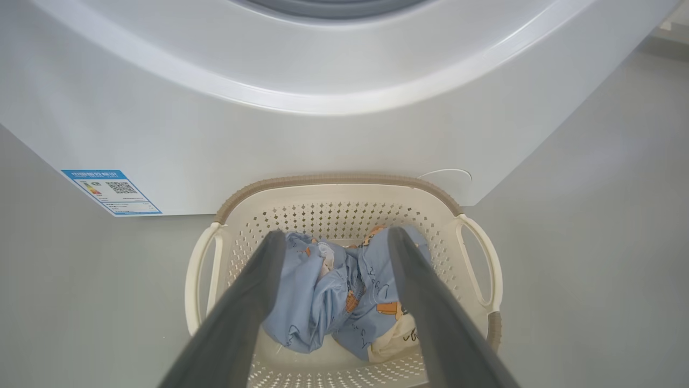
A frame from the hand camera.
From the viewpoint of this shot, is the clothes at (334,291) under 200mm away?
Nope.

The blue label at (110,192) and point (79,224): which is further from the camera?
It would be point (79,224).

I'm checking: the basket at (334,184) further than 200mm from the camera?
Yep.

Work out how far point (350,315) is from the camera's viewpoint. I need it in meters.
0.34m, roughly.

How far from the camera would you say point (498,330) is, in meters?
About 0.26m from the camera.

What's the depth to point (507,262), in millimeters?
It's about 462mm away.

